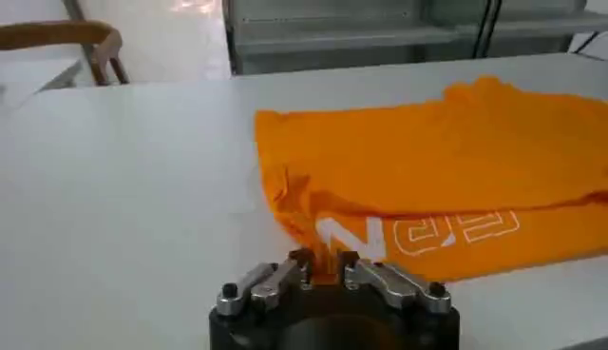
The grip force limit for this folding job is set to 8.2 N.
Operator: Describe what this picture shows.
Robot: A gripper is at the edge of an orange garment with white lettering, which lies partly folded on a white table, with a wooden chair and grey shelving behind.
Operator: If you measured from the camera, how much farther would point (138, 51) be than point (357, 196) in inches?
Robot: 51.2in
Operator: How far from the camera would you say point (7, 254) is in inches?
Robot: 10.5in
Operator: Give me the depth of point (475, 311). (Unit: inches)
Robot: 8.8in
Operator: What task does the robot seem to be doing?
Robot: It seems to be folding or handling a piece of clothing on a table.
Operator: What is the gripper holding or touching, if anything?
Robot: It appears to be gripping the edge of the orange fabric.
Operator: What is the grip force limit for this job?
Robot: 8.2 N
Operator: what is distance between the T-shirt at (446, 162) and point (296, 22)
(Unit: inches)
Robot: 49.9in
